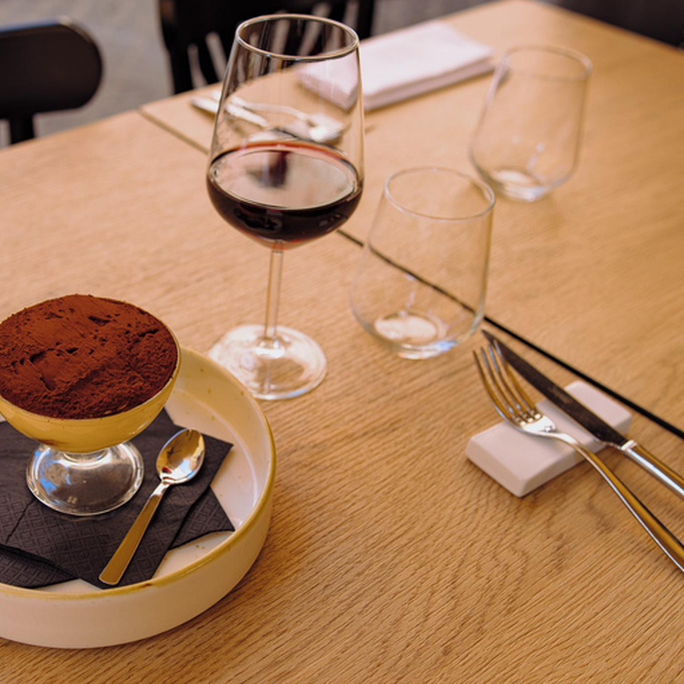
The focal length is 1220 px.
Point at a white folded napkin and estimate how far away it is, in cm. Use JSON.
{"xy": [404, 66], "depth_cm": 101.3}
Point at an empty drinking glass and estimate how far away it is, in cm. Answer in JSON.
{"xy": [425, 262], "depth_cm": 68.5}
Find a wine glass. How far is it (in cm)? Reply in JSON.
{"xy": [285, 173], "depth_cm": 63.6}
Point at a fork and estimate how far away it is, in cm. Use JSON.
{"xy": [547, 428], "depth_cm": 63.6}
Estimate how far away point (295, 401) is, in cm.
66.8
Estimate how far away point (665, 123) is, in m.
0.974
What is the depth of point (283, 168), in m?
0.636
